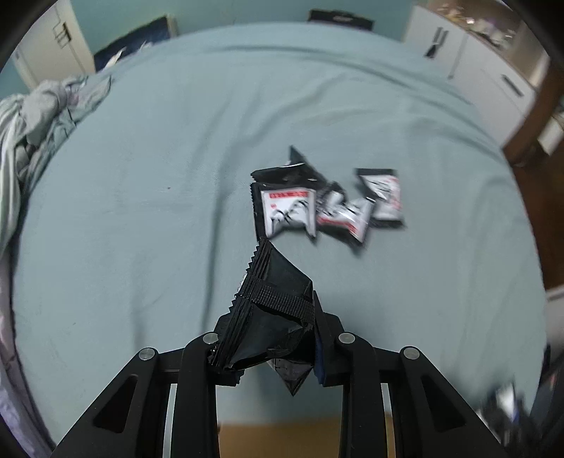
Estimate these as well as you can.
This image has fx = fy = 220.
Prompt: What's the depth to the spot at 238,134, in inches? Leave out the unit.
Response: 9.9

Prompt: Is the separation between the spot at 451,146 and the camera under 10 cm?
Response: No.

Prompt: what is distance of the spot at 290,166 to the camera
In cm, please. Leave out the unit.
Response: 20.1

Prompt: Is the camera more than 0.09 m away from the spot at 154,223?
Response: Yes.

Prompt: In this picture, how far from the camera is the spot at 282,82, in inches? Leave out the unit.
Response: 11.6

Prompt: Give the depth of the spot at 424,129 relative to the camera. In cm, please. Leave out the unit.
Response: 27.4

